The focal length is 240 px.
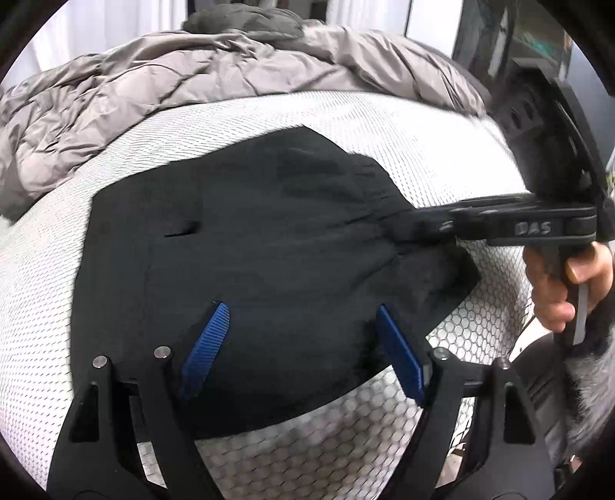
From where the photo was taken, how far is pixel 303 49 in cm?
52.0

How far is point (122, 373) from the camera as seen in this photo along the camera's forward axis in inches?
2.21

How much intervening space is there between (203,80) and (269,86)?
17.6 cm

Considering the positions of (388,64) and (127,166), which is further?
(388,64)

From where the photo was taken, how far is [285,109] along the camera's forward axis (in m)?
0.41

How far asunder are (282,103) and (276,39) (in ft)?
1.01

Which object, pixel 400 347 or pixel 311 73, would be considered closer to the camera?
pixel 400 347

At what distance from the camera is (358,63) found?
0.51 m

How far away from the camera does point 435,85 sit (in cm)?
48.9

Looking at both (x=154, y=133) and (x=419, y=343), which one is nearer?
(x=419, y=343)

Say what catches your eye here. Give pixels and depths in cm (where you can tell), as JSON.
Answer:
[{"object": "bed", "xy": [442, 127]}, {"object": "rumpled grey quilt", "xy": [154, 92], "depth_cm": 42.6}]

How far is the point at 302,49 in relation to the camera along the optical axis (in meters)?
0.52

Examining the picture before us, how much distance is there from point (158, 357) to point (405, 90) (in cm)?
75.8

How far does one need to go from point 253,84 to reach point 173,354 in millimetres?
606

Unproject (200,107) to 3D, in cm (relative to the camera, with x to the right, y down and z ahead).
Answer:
(-22.7, -30.9, 44.3)

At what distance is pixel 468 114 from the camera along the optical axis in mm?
519

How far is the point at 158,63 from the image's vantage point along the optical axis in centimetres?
41.2

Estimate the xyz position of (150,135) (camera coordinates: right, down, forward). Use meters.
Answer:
(-0.294, -0.210, 0.361)
